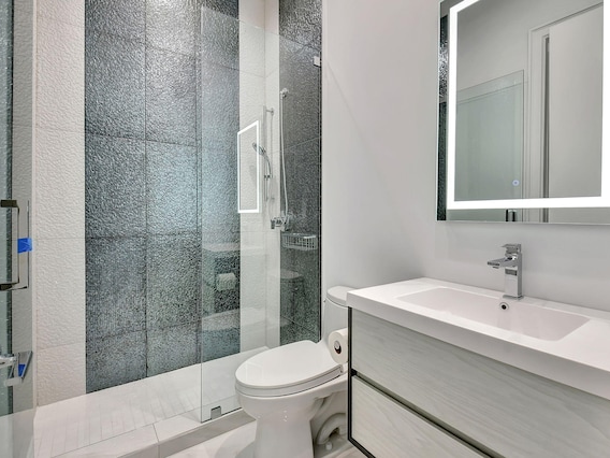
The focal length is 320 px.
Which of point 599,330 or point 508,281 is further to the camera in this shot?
point 508,281

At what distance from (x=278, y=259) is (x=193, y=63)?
140 centimetres

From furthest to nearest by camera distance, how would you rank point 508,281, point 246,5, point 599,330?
point 246,5, point 508,281, point 599,330

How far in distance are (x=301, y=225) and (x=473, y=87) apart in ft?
3.80

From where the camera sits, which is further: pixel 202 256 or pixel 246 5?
pixel 246 5

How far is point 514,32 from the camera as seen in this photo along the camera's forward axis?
1.05 metres

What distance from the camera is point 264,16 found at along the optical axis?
8.02ft

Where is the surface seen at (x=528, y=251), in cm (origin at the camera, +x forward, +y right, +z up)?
(101, 71, -7)

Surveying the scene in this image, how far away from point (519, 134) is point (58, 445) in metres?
2.27

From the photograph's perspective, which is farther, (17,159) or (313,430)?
(313,430)

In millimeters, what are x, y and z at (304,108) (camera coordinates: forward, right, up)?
(1993, -1, 743)

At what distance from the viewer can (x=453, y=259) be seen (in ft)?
3.98

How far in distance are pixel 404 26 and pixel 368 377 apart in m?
1.42

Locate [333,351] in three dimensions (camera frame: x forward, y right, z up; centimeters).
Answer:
(135, 12, -51)

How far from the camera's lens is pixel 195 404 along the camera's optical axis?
71.0 inches

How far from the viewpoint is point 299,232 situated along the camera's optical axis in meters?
2.00

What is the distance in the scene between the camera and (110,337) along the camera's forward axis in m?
1.93

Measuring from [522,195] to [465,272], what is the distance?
33 centimetres

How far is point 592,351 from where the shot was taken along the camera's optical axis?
1.93 ft

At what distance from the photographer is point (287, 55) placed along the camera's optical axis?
201 centimetres

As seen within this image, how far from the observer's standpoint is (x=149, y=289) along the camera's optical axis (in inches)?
80.3

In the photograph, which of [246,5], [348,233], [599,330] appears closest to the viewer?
[599,330]

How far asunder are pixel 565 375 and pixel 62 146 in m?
2.28
